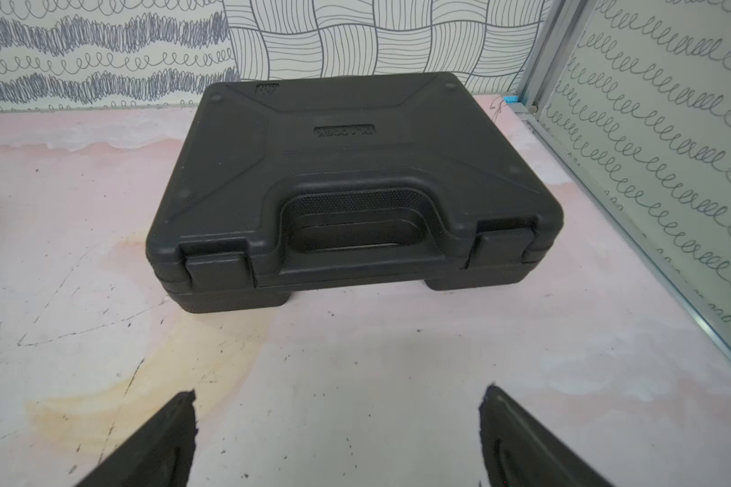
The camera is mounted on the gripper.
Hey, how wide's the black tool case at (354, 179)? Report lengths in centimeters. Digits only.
22.3
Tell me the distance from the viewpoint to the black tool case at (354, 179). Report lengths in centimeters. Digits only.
18.5
